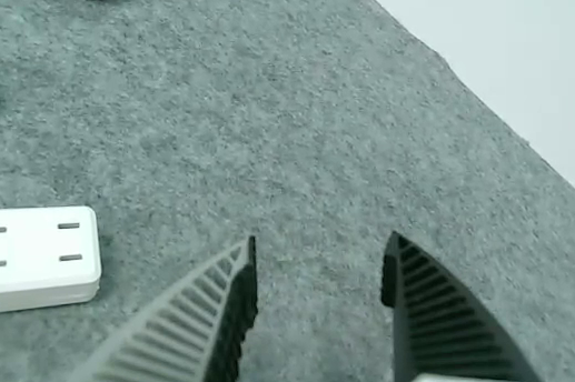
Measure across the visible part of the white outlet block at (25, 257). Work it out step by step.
Actual span ~ 3.3 cm
Opposite edges: (22, 207), (29, 307)
Span in pixels = sqrt((29 - 22)**2 + (307 - 207)**2) = 100 px
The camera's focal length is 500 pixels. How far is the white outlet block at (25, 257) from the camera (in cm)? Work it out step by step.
Distance = focal length * actual span / span in pixels = 500 * 3.3 / 100 = 16.5 cm
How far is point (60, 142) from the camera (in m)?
0.217
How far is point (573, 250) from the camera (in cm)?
38.5
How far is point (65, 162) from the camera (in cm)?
21.2
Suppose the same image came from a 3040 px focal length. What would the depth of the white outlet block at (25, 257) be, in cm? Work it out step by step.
Distance = focal length * actual span / span in pixels = 3040 * 3.3 / 100 = 100.3 cm
